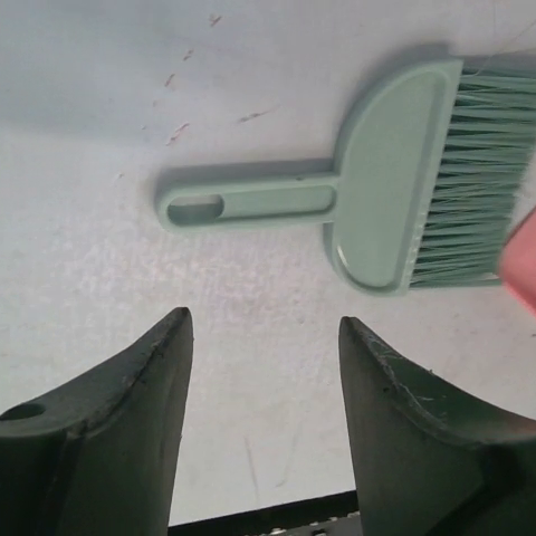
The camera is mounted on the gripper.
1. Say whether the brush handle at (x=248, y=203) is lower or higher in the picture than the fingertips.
higher
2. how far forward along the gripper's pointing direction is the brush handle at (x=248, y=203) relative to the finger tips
8cm
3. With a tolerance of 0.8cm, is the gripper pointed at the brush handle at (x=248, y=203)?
no
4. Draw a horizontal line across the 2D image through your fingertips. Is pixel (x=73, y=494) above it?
no
